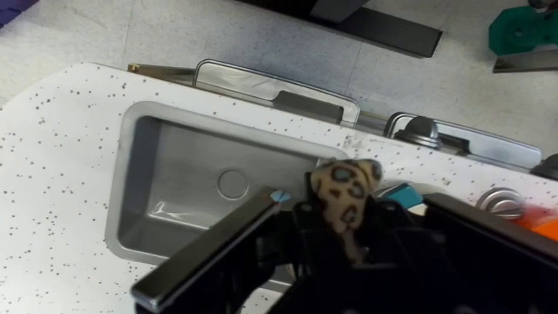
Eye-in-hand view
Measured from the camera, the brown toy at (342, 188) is 13.8 centimeters away.
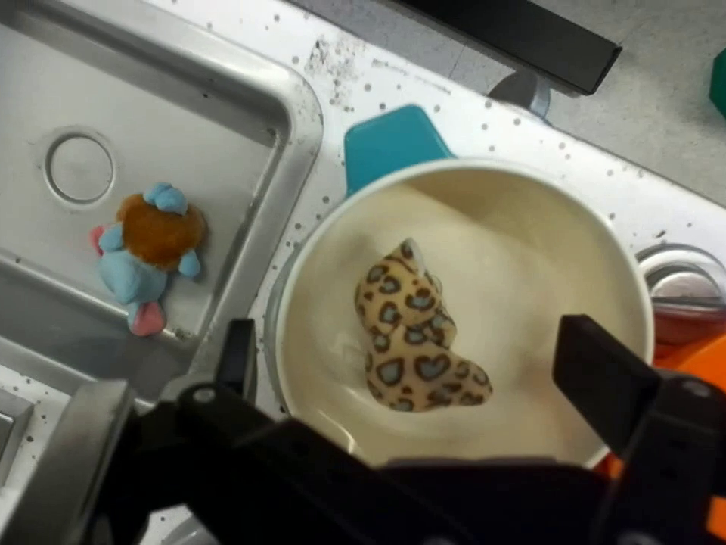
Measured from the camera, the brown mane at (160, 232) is 29.0 centimeters away.
